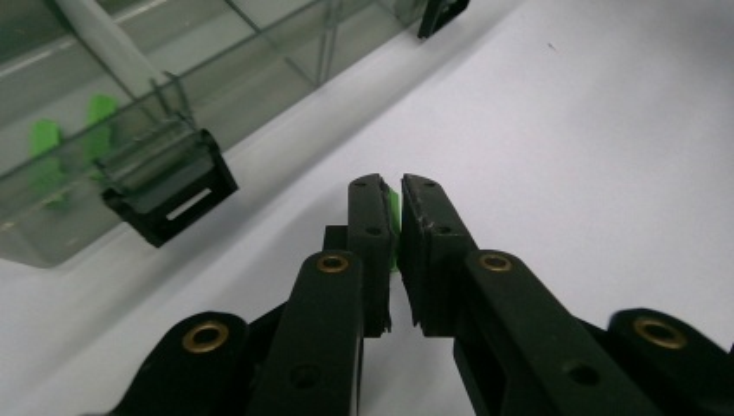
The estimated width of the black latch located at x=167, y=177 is 0.026 metres.
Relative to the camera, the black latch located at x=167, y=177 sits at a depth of 0.086 metres.
